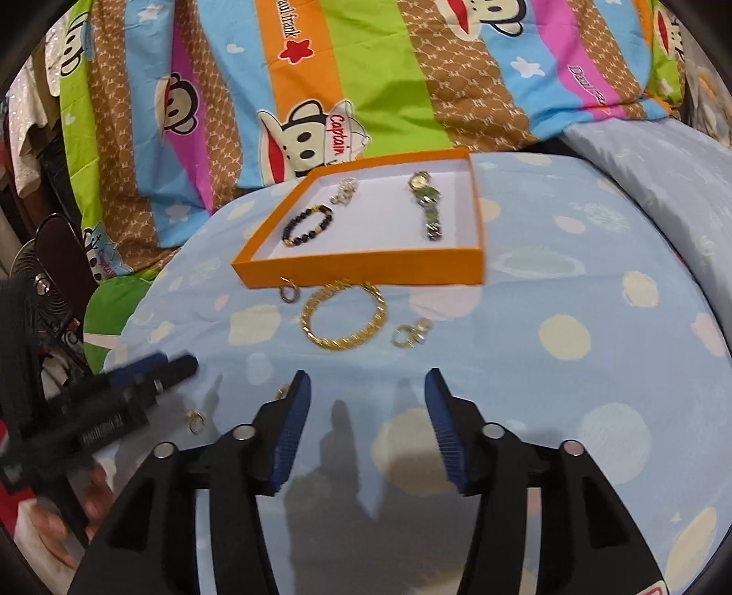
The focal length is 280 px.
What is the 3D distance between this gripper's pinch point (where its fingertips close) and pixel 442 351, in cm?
5.3

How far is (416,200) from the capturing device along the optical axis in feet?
0.921

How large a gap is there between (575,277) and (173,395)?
0.330 metres

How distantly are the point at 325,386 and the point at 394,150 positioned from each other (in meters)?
0.414

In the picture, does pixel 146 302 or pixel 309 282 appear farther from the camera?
pixel 146 302

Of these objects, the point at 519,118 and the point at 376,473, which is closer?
the point at 376,473

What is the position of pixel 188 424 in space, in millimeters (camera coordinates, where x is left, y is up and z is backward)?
(135, -88, -169)

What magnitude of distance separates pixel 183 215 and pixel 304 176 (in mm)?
366

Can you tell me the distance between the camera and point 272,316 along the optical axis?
219 mm

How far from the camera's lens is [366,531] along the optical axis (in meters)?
0.103

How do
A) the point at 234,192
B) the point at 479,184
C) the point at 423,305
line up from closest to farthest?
the point at 423,305
the point at 479,184
the point at 234,192

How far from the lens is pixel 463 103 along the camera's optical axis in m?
0.364

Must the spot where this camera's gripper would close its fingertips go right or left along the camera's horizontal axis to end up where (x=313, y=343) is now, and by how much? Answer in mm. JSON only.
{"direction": "left", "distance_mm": 38}

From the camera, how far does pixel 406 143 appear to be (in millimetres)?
419

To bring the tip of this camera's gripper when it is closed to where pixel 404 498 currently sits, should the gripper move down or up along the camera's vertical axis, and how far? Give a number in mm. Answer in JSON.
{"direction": "down", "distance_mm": 52}

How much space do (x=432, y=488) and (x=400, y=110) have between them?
1.717 ft

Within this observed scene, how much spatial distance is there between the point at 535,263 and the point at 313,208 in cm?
24.8

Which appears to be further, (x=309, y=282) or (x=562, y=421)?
(x=309, y=282)

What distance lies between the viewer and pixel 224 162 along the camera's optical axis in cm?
50.5

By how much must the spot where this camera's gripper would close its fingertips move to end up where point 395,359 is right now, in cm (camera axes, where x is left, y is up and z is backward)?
(-1.5, 0.7, -3.4)

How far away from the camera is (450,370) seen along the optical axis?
0.149m

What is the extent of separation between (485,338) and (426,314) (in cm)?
4.1

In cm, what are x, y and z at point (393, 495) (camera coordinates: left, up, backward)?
(-1.2, -8.8, -11.2)

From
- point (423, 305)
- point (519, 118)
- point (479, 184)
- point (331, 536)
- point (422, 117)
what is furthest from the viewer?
point (422, 117)

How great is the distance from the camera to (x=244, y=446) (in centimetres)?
6.6

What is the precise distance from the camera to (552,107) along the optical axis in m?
0.290

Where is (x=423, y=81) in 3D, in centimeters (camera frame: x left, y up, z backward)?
(-9.4, 38.4, -35.8)
